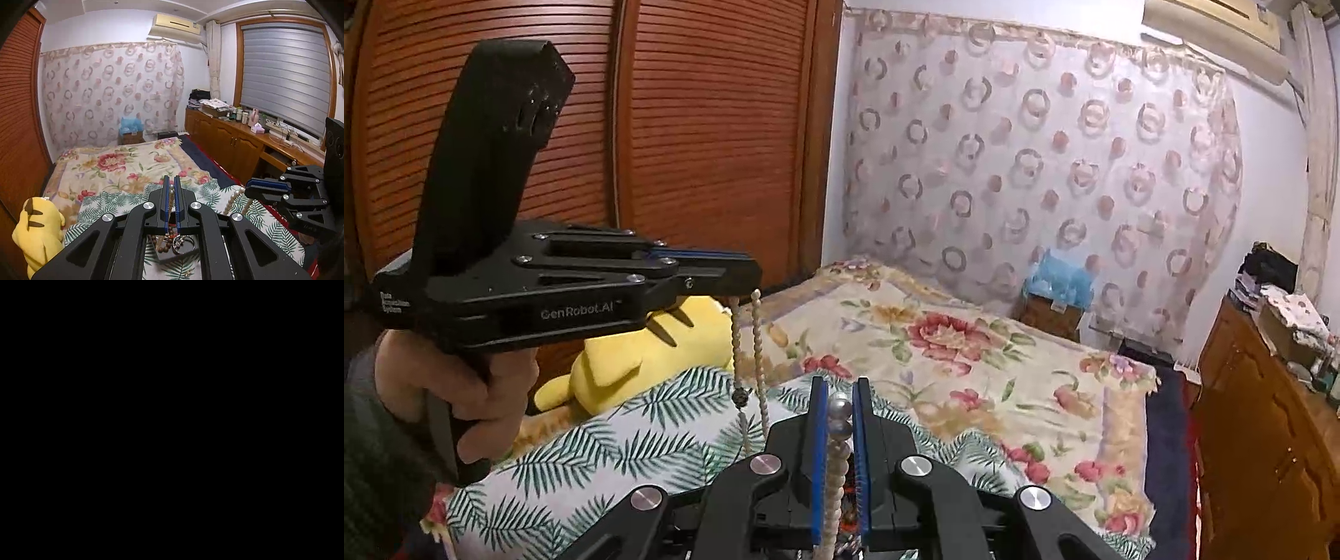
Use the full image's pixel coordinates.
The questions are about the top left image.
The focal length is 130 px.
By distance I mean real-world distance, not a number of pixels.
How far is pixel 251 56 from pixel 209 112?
1.140 meters

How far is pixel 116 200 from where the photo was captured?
67.2 cm

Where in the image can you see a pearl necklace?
[171, 194]

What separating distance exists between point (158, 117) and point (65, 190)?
174.8 cm

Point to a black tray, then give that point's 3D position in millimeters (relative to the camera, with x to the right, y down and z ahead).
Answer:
(189,252), at (39, 237, 226)

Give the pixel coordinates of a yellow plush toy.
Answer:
(41, 228)

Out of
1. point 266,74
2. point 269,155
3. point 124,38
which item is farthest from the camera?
point 124,38

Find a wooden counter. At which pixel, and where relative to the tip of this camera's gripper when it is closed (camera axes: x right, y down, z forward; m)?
[247,138], offset (0.835, -0.129, 1.164)

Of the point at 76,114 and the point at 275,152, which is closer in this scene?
the point at 275,152

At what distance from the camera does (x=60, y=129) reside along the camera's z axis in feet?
4.816

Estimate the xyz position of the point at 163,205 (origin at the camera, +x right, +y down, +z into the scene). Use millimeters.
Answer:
(-6, 39, 82)

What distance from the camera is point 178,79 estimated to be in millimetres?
1990

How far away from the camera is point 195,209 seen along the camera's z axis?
2.92 inches

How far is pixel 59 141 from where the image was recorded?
1523 millimetres

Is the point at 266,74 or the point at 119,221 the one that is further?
the point at 266,74

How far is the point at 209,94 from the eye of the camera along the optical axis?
6.776 feet

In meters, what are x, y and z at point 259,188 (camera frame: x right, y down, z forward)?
(0.093, 0.044, 0.113)

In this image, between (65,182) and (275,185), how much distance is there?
109.8 cm

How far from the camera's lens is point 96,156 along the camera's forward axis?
3.675 feet

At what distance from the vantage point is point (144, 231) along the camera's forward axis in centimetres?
6.6

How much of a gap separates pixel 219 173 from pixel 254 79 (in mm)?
1467

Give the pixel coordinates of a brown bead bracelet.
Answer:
(165, 247)

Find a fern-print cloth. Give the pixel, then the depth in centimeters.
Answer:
(215, 194), 46.0 centimeters
